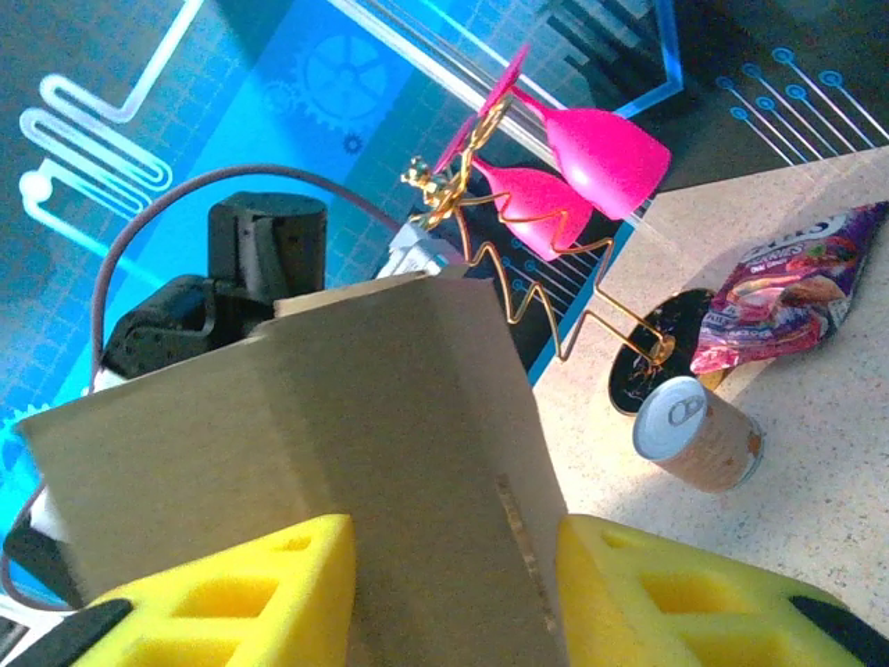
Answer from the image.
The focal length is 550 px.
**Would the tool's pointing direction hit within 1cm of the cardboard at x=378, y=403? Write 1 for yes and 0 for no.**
0

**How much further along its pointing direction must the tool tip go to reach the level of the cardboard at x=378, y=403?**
0.9cm

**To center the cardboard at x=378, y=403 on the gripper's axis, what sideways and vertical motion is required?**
left 1.3cm and up 2.2cm

